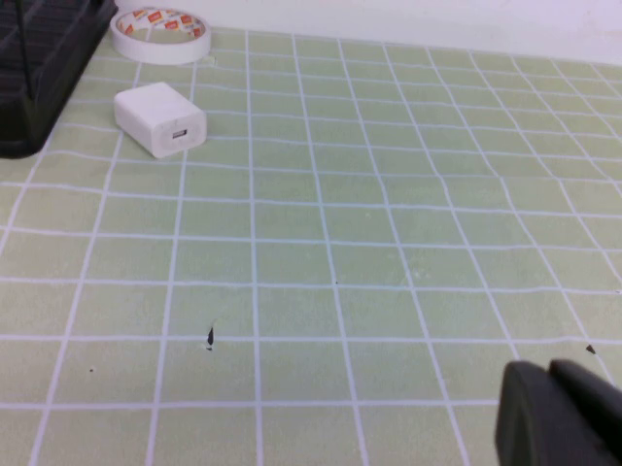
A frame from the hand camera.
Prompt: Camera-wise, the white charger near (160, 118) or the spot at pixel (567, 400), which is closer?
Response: the spot at pixel (567, 400)

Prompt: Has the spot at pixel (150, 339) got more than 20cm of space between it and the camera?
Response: yep

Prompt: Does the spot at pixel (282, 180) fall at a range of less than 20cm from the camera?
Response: nope

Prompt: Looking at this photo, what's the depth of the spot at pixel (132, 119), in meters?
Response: ~0.443m

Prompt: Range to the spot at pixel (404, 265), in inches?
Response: ~15.7in

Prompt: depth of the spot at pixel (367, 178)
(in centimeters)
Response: ~46.8cm

